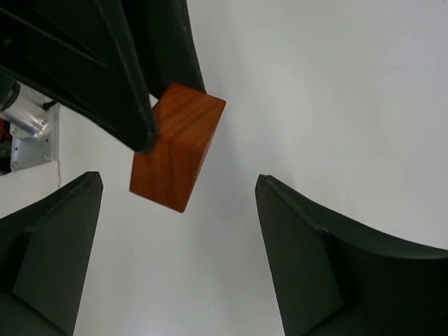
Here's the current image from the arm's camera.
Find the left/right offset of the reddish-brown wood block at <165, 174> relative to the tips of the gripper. left by 5 mm
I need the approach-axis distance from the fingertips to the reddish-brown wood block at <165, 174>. 5 mm
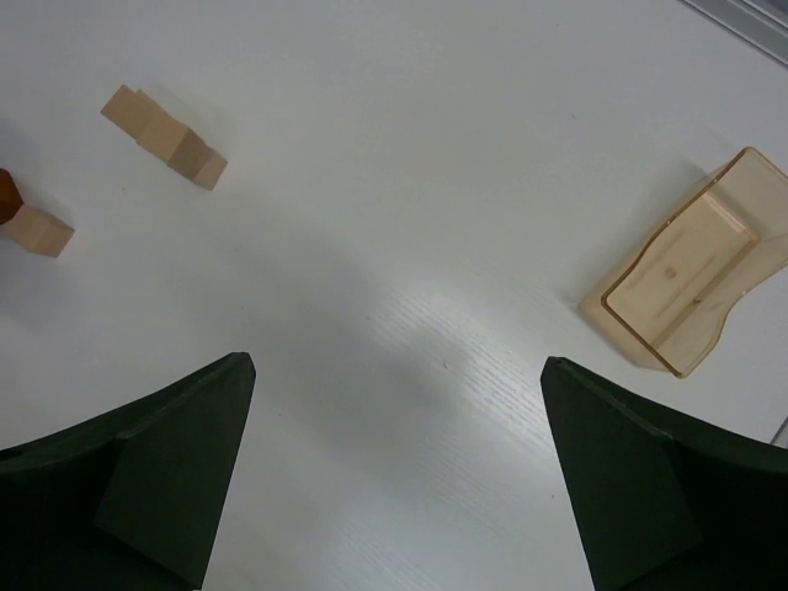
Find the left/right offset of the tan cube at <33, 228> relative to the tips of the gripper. left by 300 mm
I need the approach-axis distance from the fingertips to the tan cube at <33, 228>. 227 mm
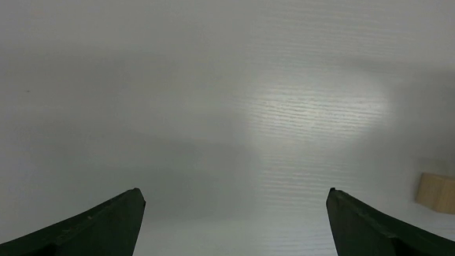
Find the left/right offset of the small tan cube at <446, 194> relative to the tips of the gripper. right by 177 mm
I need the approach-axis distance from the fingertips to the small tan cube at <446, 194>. 61 mm
